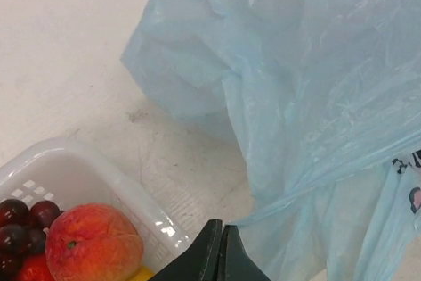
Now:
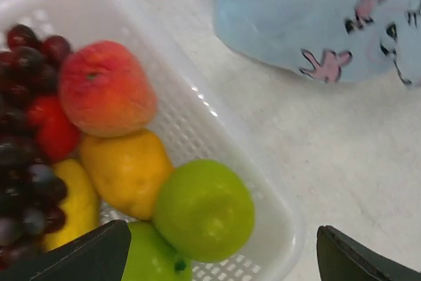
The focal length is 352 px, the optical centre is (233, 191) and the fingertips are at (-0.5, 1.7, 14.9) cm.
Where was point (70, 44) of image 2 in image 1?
[56, 205]
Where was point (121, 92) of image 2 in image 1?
[97, 258]
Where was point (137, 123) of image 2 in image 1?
[118, 280]
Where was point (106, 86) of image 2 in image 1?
[83, 256]
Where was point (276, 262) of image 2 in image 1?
out of view
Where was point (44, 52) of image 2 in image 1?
[30, 220]
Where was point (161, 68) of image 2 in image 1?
[137, 216]
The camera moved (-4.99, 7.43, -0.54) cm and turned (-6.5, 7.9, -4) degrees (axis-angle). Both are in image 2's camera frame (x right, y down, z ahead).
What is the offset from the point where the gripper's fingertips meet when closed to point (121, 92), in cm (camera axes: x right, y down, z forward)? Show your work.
Match in image 1: (97, 258)
Lens distortion: small
Without the rotation = (97, 258) rotated by (6.5, -7.9, 4) degrees = (37, 209)
Disparity in y = 209 - 92 = 117 px
Pixels from centre = 209 - 191 = 18 px
Depth = (focal length × move down - pixels from centre × move ahead) / disparity = (352 × 7.43 - 18 × (-0.54)) / 117 = (2615.36 - (-9.72)) / 117 = 2625.08 / 117 = 22.4 cm
Right of the camera = (x - centre x) × depth / focal length = (121 - 233) × 22.4 / 352 = -7.1 cm
Down from the camera = (y - centre y) × depth / focal length = (92 - 191) × 22.4 / 352 = -6.3 cm
From the fingertips = (right, down, depth) - fingertips = (-7.1, -6.3, 22.4) - (-0.5, 1.7, 14.9) = (-6.6, -8.0, 7.5) cm
Would closing now pinch that exact spot? no
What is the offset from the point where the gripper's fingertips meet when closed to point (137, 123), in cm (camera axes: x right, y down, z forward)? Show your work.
Match in image 1: (118, 280)
Lens distortion: small
Without the rotation = (118, 280) rotated by (6.5, -7.9, 4) degrees = (60, 232)
Disparity in y = 232 - 123 = 109 px
Pixels from centre = 232 - 191 = 41 px
Depth = (focal length × move down - pixels from centre × move ahead) / disparity = (352 × 7.43 - 41 × (-0.54)) / 109 = (2615.36 - (-22.14)) / 109 = 2637.5 / 109 = 24.2 cm
Right of the camera = (x - centre x) × depth / focal length = (137 - 233) × 24.2 / 352 = -6.6 cm
Down from the camera = (y - centre y) × depth / focal length = (123 - 191) × 24.2 / 352 = -4.7 cm
From the fingertips = (right, down, depth) - fingertips = (-6.6, -4.7, 24.2) - (-0.5, 1.7, 14.9) = (-6.1, -6.4, 9.3) cm
Would closing now pinch that exact spot? no
